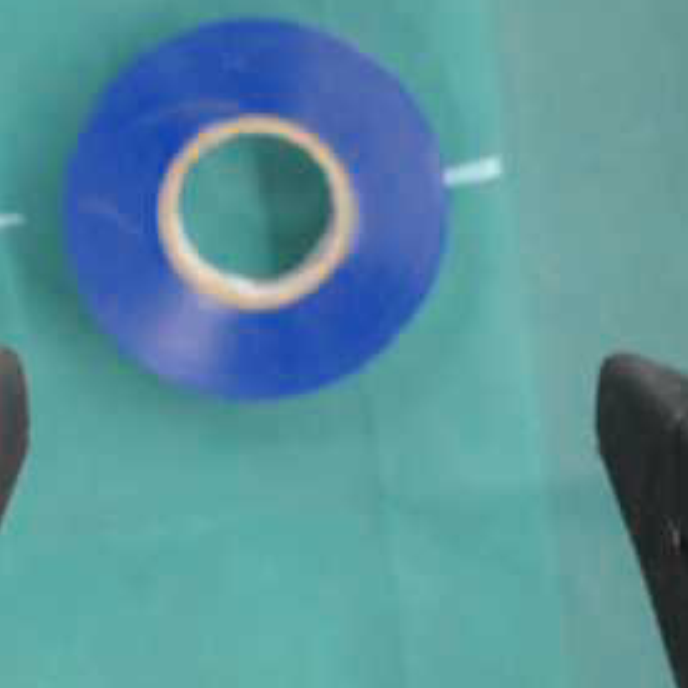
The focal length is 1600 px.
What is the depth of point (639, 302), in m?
0.346
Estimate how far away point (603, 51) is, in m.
0.337
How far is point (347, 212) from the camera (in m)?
0.317
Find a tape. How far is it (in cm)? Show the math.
Location: (214, 332)
Edges: (64, 209), (445, 209)
Size in pixels = 445 − 64 = 381 px
Real size ≈ 7.5 cm
Depth = focal length × real size ÷ size in pixels = 1600 × 7.5 ÷ 381 = 31.5 cm
